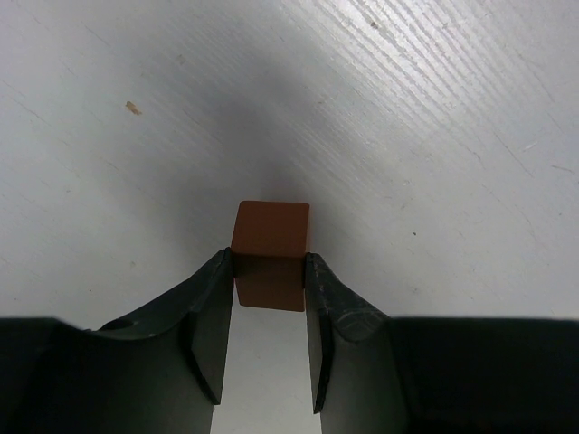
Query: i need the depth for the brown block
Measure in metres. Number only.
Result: 0.137
